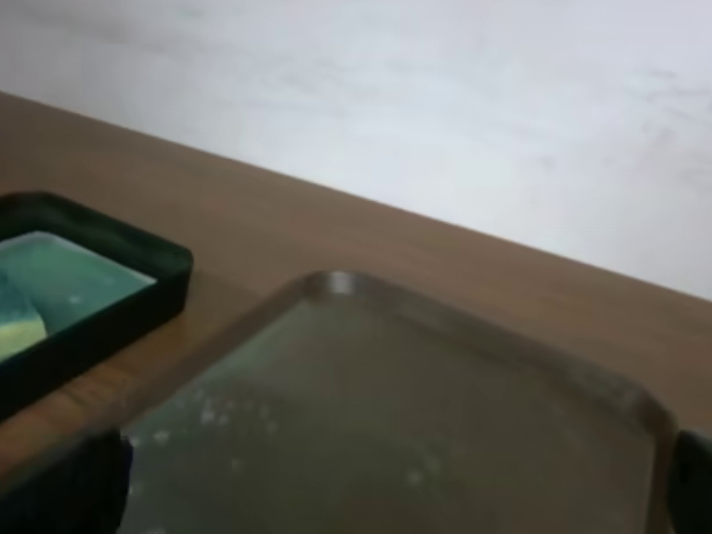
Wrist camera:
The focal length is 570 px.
[INFO] farther target (the spot at pixel (512, 203), the spot at pixel (580, 473)): the spot at pixel (512, 203)
[INFO] the spot at pixel (470, 236) camera distance: 63.2 centimeters
[INFO] depth at the spot at pixel (664, 252): 56.5 centimeters
[INFO] depth to the spot at pixel (292, 299): 47.5 centimeters
